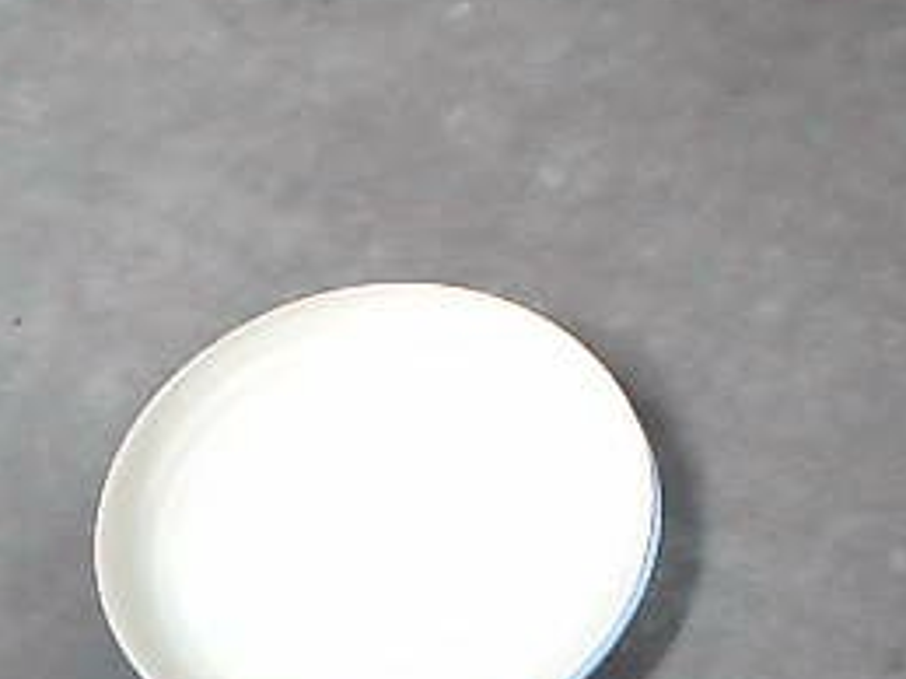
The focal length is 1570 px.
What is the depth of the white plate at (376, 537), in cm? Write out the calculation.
True size ≈ 20.1 cm
Opposite edges: (119, 646), (632, 413)
Apparent size = √((632 - 119)² + (646 - 413)²) = 563 px
Distance from the camera = focal length × true size / apparent size = 1570 × 20.1 / 563 = 56.1 cm
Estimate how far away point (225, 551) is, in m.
0.591
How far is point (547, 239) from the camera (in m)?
0.664
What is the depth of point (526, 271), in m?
0.657
